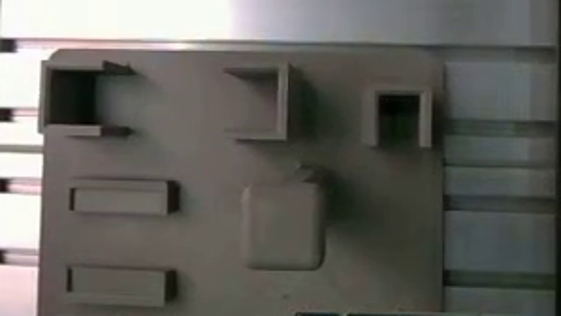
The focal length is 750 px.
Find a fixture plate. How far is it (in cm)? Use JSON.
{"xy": [245, 211], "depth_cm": 26.1}
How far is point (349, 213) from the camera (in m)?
0.394
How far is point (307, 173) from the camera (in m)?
0.368
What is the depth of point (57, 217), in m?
0.407
